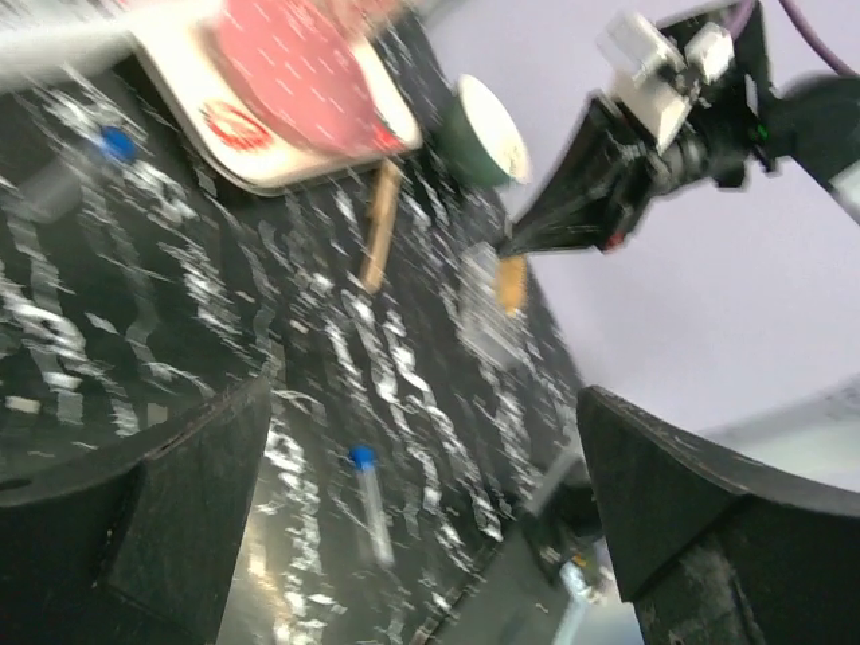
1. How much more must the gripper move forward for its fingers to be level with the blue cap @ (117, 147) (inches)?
9.1
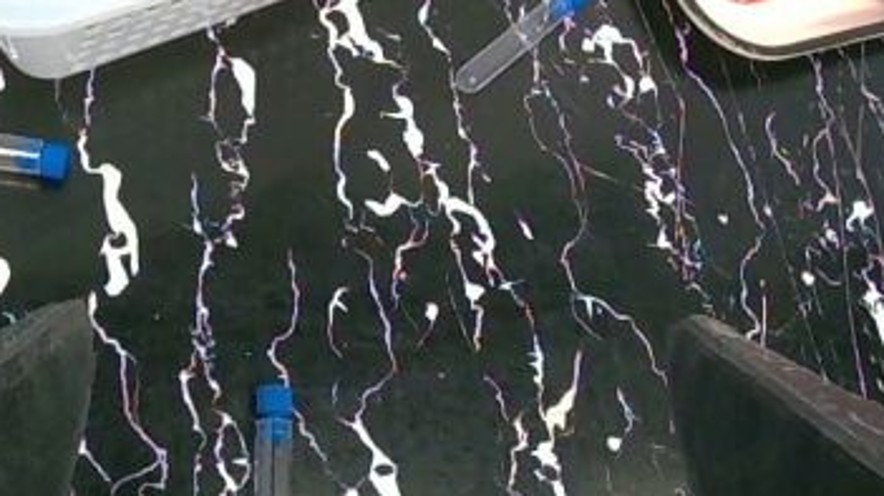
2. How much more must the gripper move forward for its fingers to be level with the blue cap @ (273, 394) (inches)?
3.7
